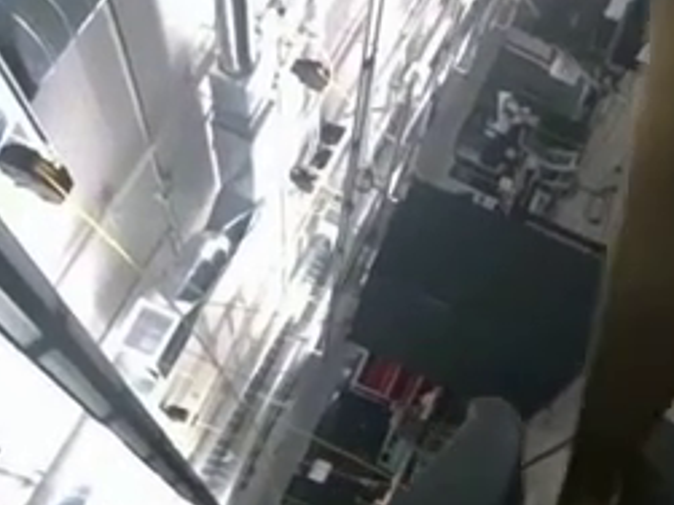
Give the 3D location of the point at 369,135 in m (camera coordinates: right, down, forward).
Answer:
(0.186, -0.608, 4.640)

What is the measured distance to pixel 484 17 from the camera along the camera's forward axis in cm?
443.1

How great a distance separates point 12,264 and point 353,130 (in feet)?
8.260

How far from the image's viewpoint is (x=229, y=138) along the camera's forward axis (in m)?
4.698

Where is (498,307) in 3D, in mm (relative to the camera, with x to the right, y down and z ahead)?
(820, 278, 4347)

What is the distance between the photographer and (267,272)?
4.784 metres

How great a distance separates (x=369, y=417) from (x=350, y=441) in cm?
16.6

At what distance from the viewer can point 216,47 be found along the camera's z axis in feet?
14.353

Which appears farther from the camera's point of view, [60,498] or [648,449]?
[60,498]

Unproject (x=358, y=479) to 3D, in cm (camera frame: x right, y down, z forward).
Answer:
(12.6, 121.5, 468.1)

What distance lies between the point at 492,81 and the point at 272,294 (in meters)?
1.612

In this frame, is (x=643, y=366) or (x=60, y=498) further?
(x=60, y=498)

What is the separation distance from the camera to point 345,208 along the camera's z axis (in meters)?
4.693

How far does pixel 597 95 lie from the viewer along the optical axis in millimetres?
4363

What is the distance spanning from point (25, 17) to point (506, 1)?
2.388 m

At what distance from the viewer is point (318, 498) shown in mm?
4705

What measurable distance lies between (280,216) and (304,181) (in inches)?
8.90

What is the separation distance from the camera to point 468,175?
457.5 centimetres

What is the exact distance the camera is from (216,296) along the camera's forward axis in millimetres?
4833

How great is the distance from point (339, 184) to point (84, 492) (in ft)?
6.627
